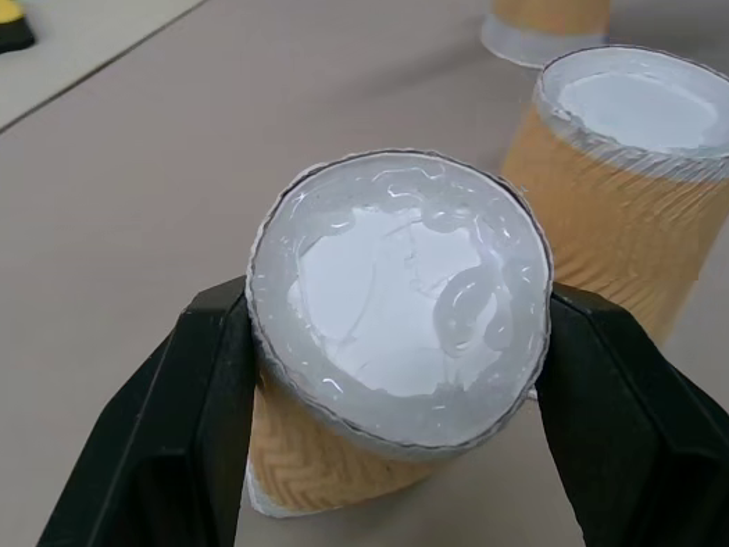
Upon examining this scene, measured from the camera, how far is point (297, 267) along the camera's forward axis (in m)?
0.088

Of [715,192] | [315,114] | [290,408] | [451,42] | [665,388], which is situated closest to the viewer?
[665,388]

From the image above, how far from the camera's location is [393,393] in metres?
0.080

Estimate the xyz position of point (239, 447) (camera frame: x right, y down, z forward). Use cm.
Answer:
(-1.9, 2.6, 8.2)

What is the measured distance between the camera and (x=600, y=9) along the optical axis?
0.290m

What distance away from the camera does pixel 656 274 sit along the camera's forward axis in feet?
0.445

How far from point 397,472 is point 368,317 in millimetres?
33

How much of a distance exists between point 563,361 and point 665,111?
0.251 feet

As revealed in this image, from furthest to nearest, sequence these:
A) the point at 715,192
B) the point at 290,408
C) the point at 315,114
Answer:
the point at 315,114 → the point at 715,192 → the point at 290,408

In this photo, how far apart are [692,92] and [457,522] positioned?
11.5 centimetres

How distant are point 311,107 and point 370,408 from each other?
0.216 m

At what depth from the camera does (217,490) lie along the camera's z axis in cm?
6.7

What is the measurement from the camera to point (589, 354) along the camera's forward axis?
0.257 ft

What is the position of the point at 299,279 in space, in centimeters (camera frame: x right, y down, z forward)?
(-1.0, 0.1, 8.7)

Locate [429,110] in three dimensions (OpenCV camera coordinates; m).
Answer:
(0.032, -0.080, 0.270)

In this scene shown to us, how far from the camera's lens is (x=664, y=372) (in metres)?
0.070

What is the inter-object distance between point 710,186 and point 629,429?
78 mm

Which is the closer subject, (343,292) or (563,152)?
(343,292)

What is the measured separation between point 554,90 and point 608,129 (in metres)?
0.018

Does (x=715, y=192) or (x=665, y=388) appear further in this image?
(x=715, y=192)

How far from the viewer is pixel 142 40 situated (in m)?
0.317

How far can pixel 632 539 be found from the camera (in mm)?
70

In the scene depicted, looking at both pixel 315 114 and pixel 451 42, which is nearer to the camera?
pixel 315 114
